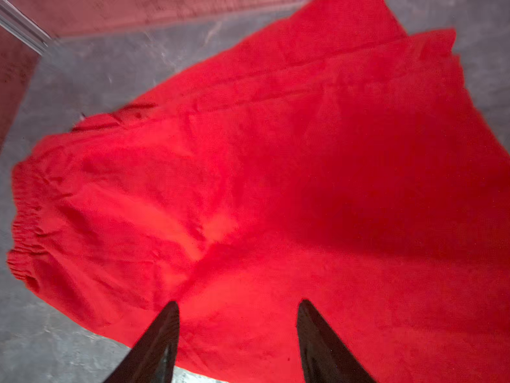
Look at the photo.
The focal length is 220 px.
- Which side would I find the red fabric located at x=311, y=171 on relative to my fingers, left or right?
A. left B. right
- B
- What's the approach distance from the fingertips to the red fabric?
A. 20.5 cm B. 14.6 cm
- B
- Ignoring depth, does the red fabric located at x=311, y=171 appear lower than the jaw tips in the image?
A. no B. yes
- A
